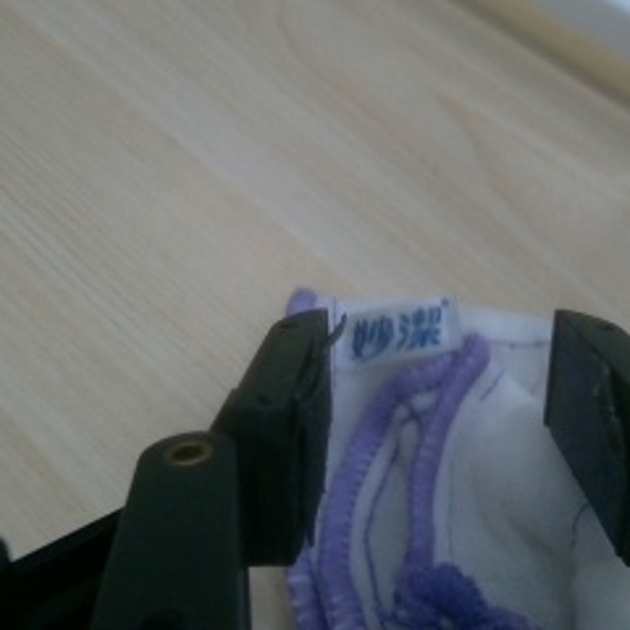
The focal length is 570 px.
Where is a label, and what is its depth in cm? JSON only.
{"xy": [402, 332], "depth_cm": 13.3}
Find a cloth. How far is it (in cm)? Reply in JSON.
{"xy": [463, 544], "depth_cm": 11.0}
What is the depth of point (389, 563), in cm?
10.7
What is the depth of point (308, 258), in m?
0.16
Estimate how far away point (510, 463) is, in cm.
11.7
